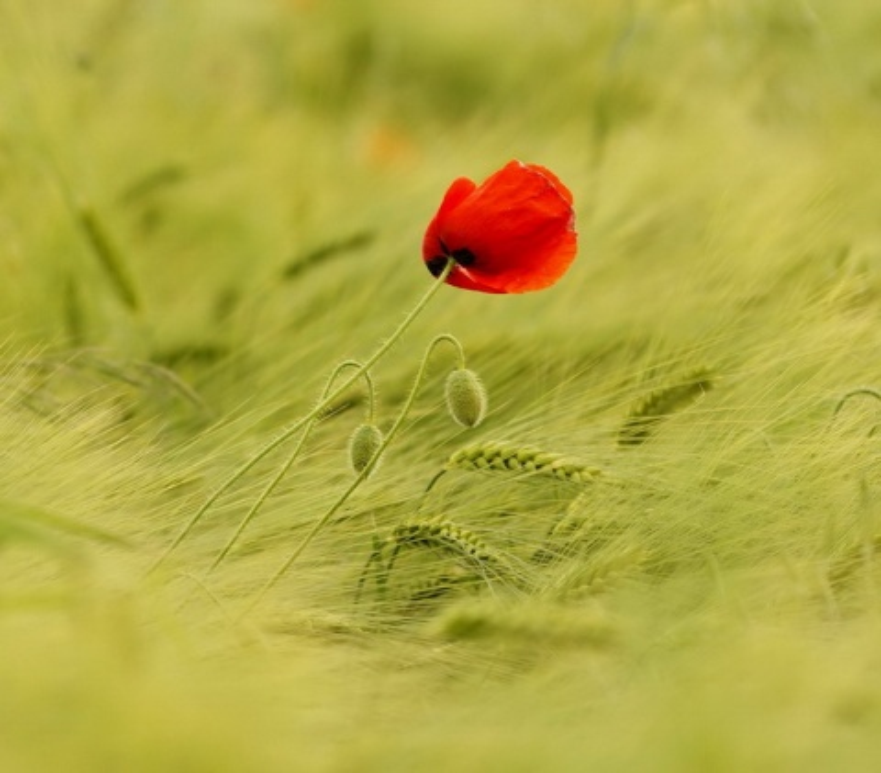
**Let me know whether the wheat spike at (663, 406) exceeds 1 inch in width. (Y/N)**
N

**Let me know whether the poppy petal at (505, 230) exceeds 5 inches in width. (Y/N)**
N

**Let me know whether the green seed pod at (465, 397) exceeds 1 inch in width. (Y/N)**
N

